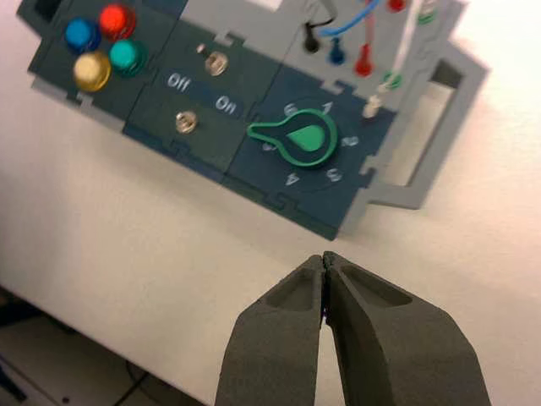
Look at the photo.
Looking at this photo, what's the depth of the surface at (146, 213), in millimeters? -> I'd estimate 402 mm.
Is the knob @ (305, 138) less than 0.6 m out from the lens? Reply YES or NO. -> YES.
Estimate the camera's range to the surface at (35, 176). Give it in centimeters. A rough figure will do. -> The depth is 43 cm.
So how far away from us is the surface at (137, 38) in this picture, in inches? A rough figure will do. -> Approximately 12 in.
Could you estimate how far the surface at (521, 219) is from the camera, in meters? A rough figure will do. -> Somewhere near 0.32 m.
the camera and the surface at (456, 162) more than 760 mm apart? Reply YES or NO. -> NO.
